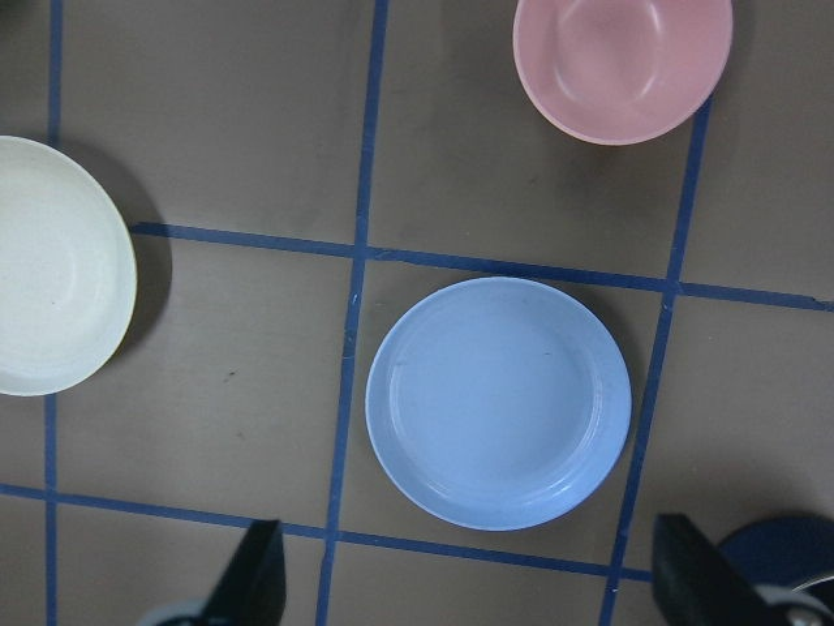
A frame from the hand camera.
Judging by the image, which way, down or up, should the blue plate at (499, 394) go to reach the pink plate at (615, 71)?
Up.

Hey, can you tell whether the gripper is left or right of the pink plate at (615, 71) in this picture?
Left.

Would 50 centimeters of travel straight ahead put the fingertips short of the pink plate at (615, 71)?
No.

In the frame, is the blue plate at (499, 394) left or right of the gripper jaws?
Right.

